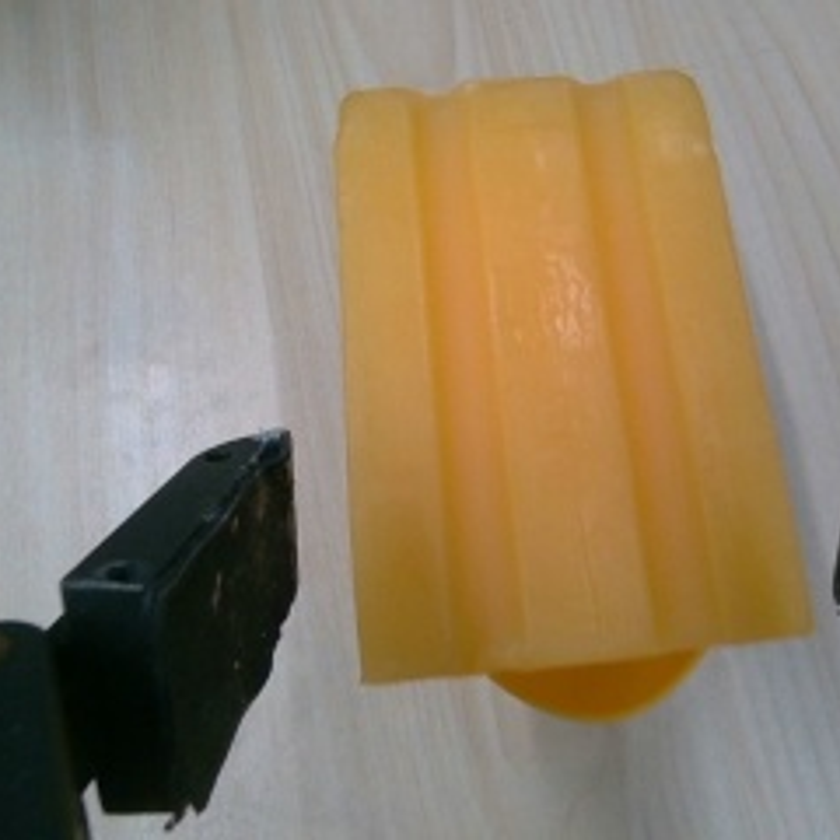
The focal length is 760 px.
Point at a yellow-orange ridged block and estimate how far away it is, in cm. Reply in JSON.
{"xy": [572, 530], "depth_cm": 11.9}
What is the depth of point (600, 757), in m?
0.189
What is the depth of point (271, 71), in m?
0.248
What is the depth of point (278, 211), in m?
0.233
